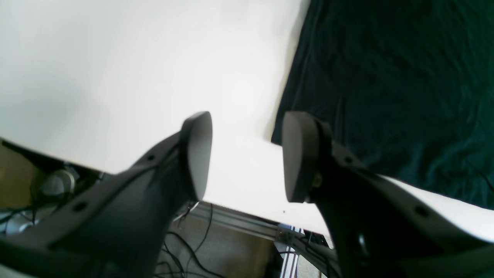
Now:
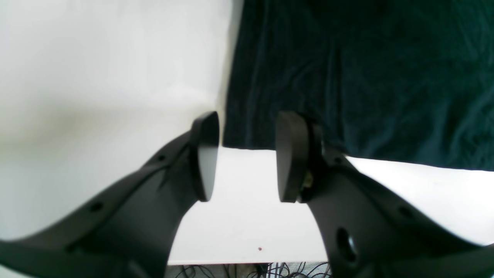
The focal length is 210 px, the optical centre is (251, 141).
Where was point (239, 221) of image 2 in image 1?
[273, 190]
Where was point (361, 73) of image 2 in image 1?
[359, 115]
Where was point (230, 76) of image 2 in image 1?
[279, 105]
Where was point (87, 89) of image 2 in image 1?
[204, 100]
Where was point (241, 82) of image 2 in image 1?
[284, 109]
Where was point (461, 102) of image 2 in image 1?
[434, 145]
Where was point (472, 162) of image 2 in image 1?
[448, 191]
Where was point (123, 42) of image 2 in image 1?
[226, 80]
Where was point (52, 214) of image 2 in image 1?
hidden
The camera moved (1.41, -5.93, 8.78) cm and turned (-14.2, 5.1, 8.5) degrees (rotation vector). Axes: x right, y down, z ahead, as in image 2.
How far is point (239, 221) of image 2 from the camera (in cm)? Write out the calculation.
Same point in image 1: (273, 190)
Lens distortion: small
Without the rotation = (273, 190) rotated by (14.2, -5.1, -8.5) degrees = (257, 135)
Parallax in y = 135 - 221 = -86 px
Pixels from centre = 135 - 141 = -6 px
Depth = (focal length × move down - pixels from centre × move ahead) / parallax = (210 × (-5.93) - (-6) × 8.78) / (-86) = (-1245.3 - (-52.68)) / (-86) = -1192.62 / (-86) = 13.9 cm
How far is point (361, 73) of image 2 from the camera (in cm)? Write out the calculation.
Same point in image 1: (359, 115)
Lens distortion: small
Without the rotation = (359, 115) rotated by (14.2, -5.1, -8.5) degrees = (334, 46)
Parallax in x = 334 - 361 = -27 px
Pixels from centre = 334 - 251 = 83 px
Depth = (focal length × move right - pixels from centre × move ahead) / parallax = (210 × 1.41 - 83 × 8.78) / (-27) = (296.1 - 728.74) / (-27) = -432.64 / (-27) = 16.0 cm
